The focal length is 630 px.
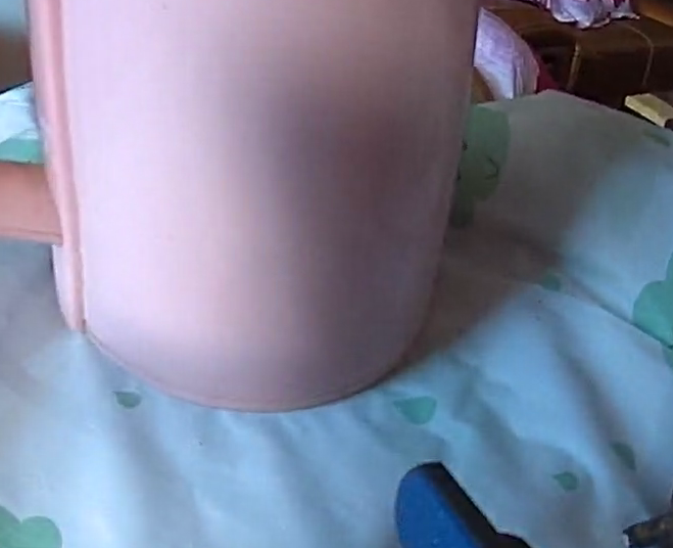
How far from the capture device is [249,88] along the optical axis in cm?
13.5

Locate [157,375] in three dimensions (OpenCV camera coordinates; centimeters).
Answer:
(-5.5, 3.2, 18.8)

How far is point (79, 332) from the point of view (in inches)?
7.87

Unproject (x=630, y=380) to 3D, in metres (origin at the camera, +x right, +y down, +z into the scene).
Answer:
(0.112, 0.037, 0.212)

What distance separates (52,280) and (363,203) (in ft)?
0.395

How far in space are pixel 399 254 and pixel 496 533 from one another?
0.336 ft

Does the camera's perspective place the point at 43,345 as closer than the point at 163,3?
No

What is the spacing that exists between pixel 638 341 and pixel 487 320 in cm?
6.4

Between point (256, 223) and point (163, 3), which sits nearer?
point (163, 3)

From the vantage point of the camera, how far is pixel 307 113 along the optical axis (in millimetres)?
142

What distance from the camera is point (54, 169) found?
6.47 inches

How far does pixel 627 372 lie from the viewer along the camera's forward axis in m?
0.214

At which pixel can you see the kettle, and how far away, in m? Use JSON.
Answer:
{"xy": [236, 33], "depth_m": 0.127}

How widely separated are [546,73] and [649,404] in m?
1.316

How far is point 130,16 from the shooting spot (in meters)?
0.126

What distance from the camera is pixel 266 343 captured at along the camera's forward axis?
0.178 meters

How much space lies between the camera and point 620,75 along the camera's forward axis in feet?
7.408

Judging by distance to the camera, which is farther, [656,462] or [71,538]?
[656,462]
